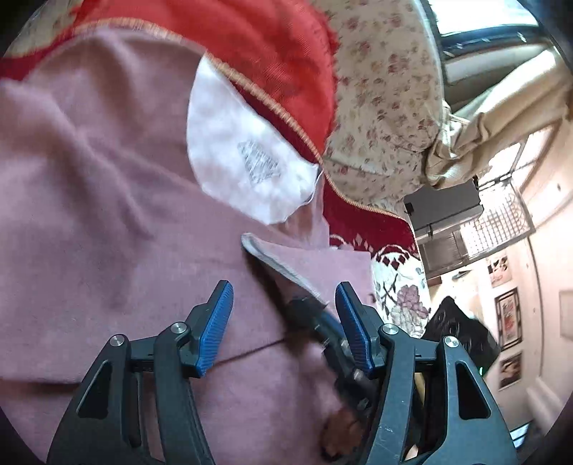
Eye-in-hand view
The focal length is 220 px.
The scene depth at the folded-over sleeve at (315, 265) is 179 millimetres.
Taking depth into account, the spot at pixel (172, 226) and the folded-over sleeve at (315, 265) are 114 millimetres apart.
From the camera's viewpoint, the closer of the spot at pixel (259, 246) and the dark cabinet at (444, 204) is the spot at pixel (259, 246).
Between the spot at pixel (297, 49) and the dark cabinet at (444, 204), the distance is 1176 millimetres.
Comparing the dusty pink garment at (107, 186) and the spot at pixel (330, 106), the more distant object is the spot at pixel (330, 106).
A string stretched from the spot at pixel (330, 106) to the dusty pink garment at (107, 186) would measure 282 millimetres.
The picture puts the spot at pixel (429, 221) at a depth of 1053 millimetres.
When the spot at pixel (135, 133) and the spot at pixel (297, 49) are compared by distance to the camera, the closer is the spot at pixel (135, 133).
